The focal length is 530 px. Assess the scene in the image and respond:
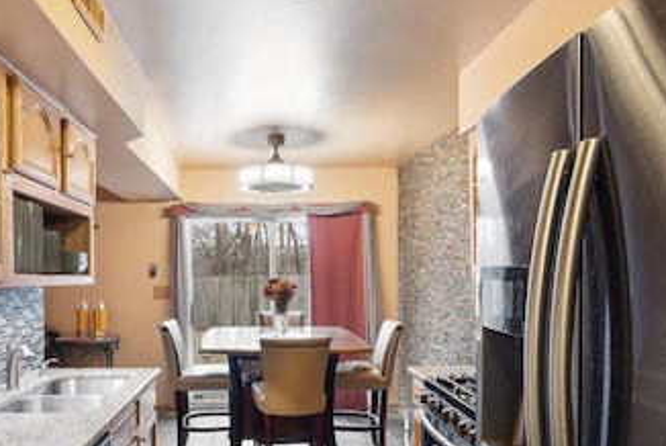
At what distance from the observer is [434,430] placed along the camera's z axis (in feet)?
7.10

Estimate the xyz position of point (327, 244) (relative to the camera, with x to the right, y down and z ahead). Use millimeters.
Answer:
(-92, 245, 5371)

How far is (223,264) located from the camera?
543 centimetres

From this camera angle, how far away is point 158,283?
5165mm

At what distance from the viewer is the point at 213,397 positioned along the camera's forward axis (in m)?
5.36

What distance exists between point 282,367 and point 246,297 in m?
2.54

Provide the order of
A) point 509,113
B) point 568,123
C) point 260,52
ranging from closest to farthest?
point 568,123 → point 509,113 → point 260,52

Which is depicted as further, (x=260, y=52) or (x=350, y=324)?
(x=350, y=324)

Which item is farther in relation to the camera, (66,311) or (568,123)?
(66,311)

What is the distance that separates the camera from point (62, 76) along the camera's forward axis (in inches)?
76.7

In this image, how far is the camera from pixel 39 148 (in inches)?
78.2

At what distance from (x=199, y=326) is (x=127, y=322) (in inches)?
28.7

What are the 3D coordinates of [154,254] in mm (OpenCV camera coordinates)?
(-1836, 336, 5181)

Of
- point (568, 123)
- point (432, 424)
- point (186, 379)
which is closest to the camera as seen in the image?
point (568, 123)

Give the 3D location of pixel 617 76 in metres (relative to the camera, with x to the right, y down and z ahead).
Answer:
(0.39, -0.20, 0.85)

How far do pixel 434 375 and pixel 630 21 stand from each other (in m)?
2.06

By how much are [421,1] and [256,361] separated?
2.57 meters

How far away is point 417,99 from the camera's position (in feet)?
11.5

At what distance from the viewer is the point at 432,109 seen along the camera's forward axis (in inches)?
147

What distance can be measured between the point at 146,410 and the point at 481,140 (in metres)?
1.79

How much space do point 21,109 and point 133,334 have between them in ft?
12.1

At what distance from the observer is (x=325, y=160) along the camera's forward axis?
17.1 feet
